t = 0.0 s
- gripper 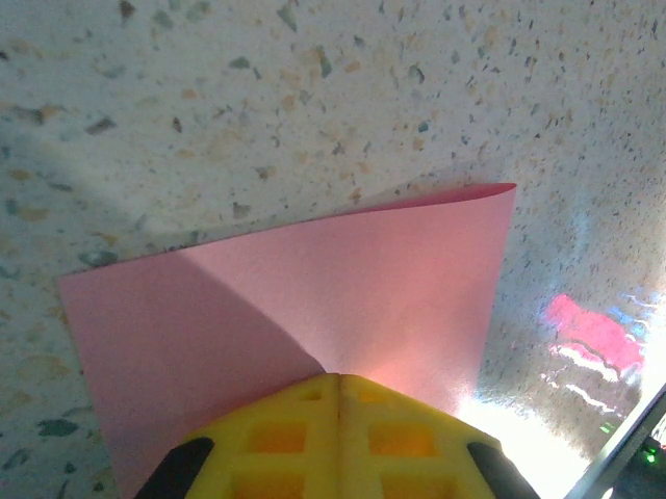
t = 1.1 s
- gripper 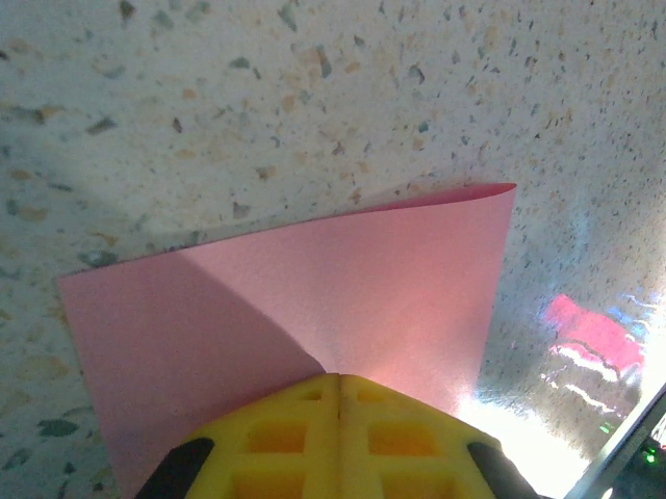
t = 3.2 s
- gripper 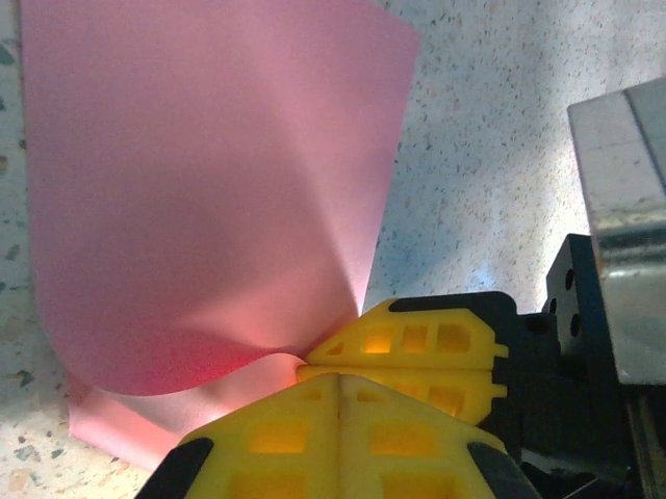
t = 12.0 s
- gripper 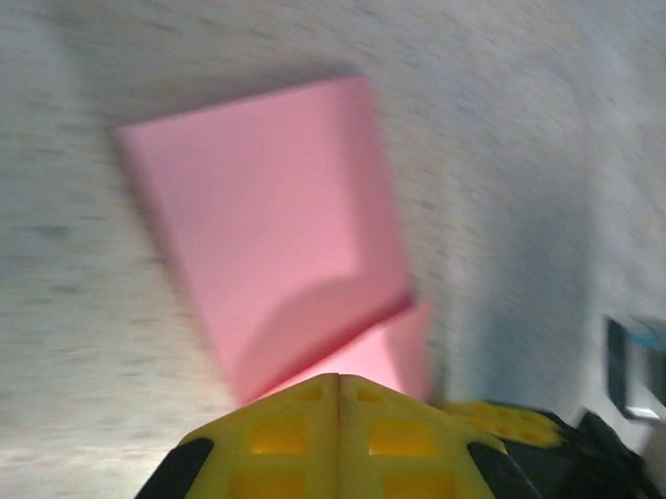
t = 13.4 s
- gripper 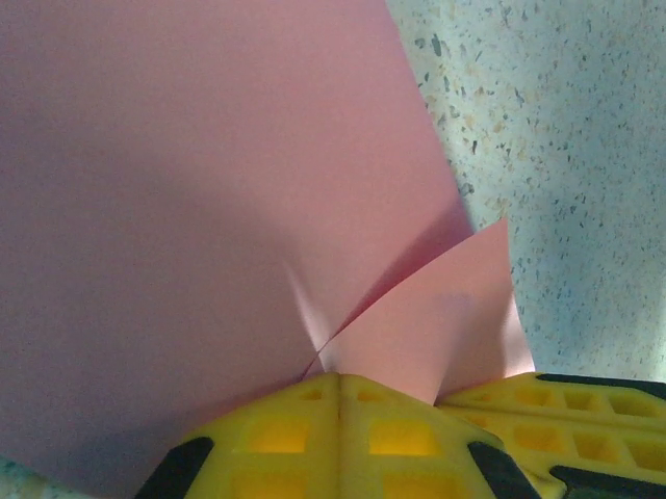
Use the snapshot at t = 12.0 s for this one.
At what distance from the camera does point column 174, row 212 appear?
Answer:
12.9 cm
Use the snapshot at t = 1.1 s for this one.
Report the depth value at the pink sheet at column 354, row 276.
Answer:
8.6 cm
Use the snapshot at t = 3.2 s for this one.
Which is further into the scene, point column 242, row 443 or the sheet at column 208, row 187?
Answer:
the sheet at column 208, row 187
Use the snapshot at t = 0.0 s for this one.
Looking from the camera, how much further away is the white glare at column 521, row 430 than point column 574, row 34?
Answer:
7.7 cm
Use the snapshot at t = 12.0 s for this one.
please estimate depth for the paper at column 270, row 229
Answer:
15.1 cm
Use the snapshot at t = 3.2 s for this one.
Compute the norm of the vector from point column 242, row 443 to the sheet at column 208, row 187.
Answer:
5.9 cm
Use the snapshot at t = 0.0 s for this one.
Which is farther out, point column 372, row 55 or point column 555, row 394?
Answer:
point column 555, row 394
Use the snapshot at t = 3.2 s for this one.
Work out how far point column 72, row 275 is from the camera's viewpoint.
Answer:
8.2 cm
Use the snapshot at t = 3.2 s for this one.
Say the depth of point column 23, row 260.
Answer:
7.6 cm
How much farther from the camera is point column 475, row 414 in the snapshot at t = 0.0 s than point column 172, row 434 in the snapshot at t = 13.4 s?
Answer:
7.4 cm
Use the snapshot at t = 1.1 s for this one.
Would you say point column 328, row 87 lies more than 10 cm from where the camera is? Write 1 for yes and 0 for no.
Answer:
0
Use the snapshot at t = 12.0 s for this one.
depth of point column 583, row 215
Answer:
32.1 cm
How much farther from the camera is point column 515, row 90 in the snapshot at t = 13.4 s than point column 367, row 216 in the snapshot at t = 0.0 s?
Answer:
3.9 cm
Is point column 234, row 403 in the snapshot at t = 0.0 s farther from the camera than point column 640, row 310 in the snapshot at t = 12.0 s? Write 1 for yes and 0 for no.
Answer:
0
